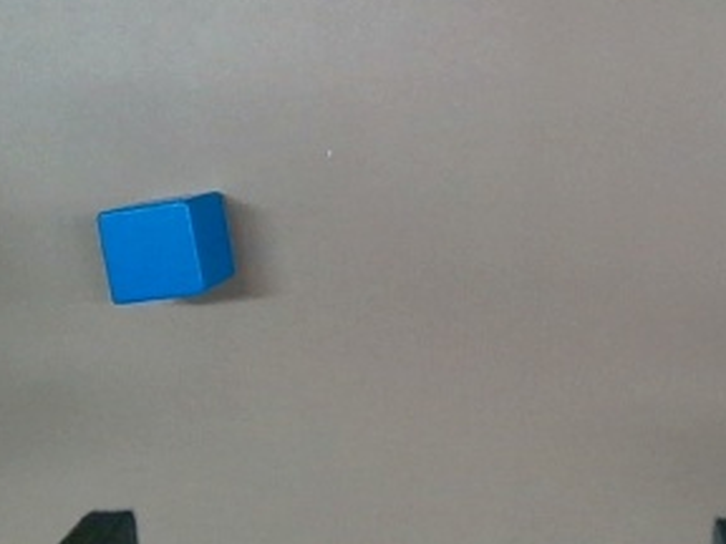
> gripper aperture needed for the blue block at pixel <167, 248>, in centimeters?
6.6 cm
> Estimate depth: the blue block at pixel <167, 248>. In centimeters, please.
49.5 cm
